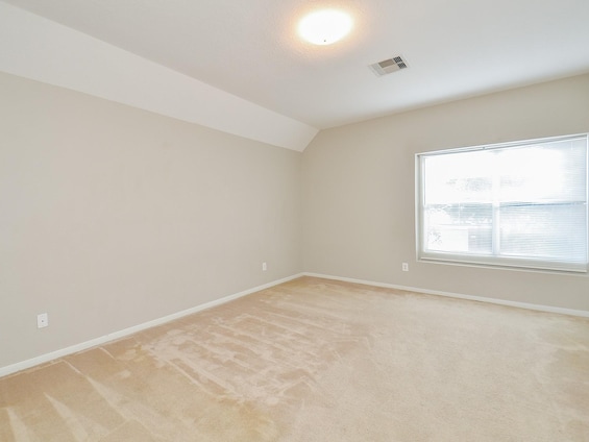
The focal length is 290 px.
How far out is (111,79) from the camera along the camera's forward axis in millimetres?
2683

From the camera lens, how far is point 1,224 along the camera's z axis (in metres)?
2.23

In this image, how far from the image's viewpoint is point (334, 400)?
1880 millimetres

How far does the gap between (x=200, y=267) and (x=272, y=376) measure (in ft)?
6.43

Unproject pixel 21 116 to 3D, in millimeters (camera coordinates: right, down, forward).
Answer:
(-2232, -856, 2316)

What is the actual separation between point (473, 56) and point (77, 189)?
3954mm

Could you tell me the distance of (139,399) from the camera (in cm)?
190

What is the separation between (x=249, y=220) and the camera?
4462 mm

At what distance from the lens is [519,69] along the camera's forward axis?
3056 millimetres

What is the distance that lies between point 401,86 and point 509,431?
10.8ft

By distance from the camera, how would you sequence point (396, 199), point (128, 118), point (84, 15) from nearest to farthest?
point (84, 15) → point (128, 118) → point (396, 199)

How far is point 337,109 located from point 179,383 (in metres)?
3.80

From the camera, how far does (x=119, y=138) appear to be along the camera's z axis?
2921mm

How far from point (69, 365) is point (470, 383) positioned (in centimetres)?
315

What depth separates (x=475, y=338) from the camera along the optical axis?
2792 millimetres

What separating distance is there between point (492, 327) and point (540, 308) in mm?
1032

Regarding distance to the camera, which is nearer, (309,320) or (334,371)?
(334,371)

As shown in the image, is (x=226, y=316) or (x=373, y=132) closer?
(x=226, y=316)

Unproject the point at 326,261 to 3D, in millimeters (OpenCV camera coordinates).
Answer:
(600, 746, 5318)

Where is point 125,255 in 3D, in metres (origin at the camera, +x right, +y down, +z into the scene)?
(-1.77, 0.37, 2.98)

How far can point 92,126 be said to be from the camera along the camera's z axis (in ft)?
8.94

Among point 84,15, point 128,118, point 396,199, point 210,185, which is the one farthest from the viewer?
point 396,199
